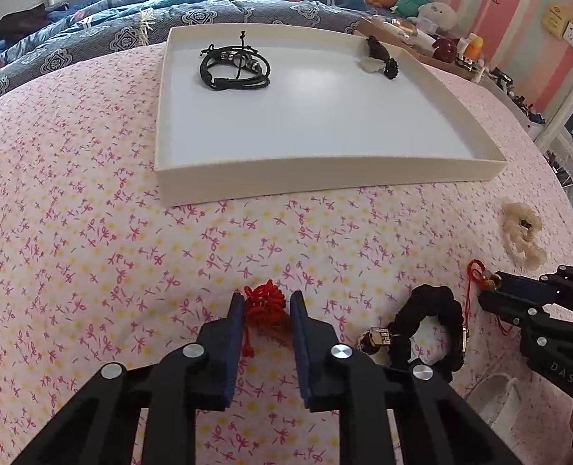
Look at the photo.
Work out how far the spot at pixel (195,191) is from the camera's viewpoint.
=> 0.142m
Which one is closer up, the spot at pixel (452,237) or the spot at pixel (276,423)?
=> The spot at pixel (276,423)
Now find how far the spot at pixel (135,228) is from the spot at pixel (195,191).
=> 0.042m
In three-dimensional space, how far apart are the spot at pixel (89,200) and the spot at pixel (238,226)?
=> 0.103m
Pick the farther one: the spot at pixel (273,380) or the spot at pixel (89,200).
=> The spot at pixel (89,200)
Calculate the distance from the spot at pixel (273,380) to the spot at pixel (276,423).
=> 0.022m
